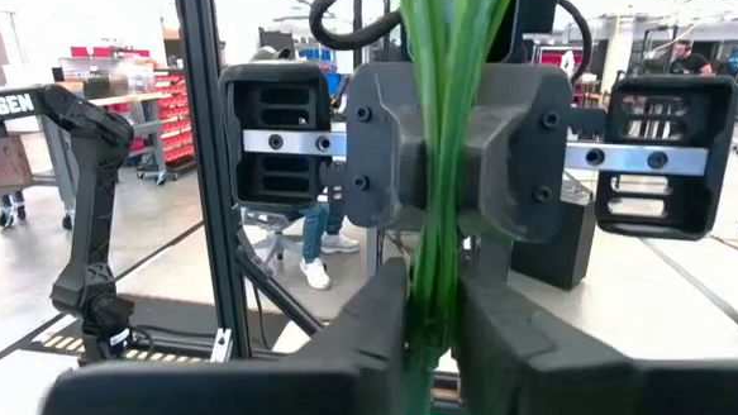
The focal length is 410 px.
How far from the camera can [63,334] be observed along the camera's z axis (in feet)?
6.887

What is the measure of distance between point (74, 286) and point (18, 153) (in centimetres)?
335.6

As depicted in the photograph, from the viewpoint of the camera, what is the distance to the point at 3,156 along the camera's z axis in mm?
3029

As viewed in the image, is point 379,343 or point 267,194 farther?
point 267,194

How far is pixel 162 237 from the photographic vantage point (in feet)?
10.493

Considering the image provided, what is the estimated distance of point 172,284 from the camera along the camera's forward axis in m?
2.572

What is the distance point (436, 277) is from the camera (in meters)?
0.092

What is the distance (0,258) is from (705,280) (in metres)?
4.669

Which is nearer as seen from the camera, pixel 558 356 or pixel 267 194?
pixel 558 356

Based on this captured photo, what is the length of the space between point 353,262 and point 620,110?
2638 mm

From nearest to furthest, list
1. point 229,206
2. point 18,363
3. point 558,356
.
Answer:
point 558,356
point 229,206
point 18,363

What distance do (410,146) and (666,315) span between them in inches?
106.05

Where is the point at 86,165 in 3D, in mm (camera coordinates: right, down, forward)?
(-397, -60, 579)

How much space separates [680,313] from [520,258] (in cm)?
87.5

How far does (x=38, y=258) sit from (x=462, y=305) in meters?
3.632

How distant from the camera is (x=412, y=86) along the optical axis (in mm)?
122

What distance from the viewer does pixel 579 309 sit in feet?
7.392

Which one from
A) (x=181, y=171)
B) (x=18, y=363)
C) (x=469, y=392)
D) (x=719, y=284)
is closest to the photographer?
(x=469, y=392)

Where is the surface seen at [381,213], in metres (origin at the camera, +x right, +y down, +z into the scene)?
(0.004, 0.002, 0.131)

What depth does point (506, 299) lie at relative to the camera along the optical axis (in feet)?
0.250

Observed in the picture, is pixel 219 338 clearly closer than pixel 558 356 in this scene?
No

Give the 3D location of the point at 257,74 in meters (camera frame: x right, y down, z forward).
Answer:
(-0.042, -0.050, 0.153)

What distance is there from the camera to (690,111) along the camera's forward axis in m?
0.134
